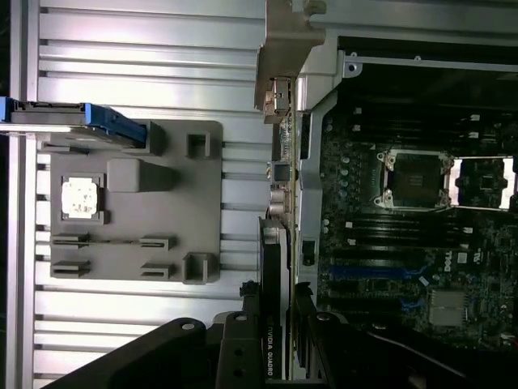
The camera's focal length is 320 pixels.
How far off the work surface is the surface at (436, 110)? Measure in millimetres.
About 19 millimetres
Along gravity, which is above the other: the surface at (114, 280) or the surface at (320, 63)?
The surface at (320, 63)
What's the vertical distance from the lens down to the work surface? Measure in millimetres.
About 417 millimetres
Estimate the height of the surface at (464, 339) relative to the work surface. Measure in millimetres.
About 15 millimetres
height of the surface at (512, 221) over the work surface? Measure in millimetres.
About 15 millimetres
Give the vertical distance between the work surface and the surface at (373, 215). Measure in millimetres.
About 20 millimetres
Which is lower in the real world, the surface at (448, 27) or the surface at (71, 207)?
The surface at (448, 27)
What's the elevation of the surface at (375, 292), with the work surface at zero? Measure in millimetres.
About 18 millimetres
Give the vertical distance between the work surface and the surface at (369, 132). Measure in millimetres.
About 21 millimetres
